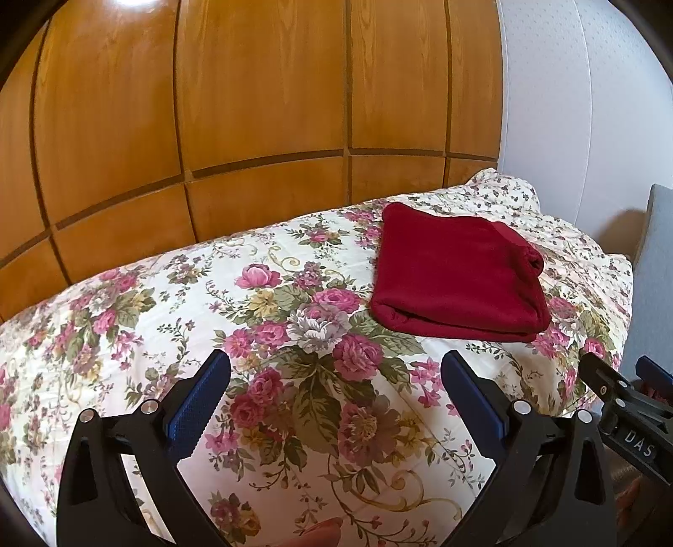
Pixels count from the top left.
Question: Depth of the floral quilt @ <168, 303> from the viewer?
A: 61.4 centimeters
B: 15.3 centimeters
C: 122.9 centimeters
D: 30.7 centimeters
Answer: D: 30.7 centimeters

Question: Which is nearer to us in this shot, pixel <284, 114> or pixel <182, 84>?
A: pixel <284, 114>
B: pixel <182, 84>
Answer: B: pixel <182, 84>

Question: At what distance from the camera does pixel <223, 155> appear?
A: 45.7 centimeters
B: 217.9 centimeters
C: 99.9 centimeters
D: 21.0 centimeters
Answer: A: 45.7 centimeters

Question: what depth is pixel <298, 143> at
A: 51.9 centimeters
B: 28.2 centimeters
C: 95.7 centimeters
D: 176.5 centimeters
Answer: A: 51.9 centimeters

Question: If you measured straight from pixel <223, 155> to pixel <285, 274> with a ruler, what would you get?
A: 58.8 centimeters
B: 31.7 centimeters
Answer: B: 31.7 centimeters

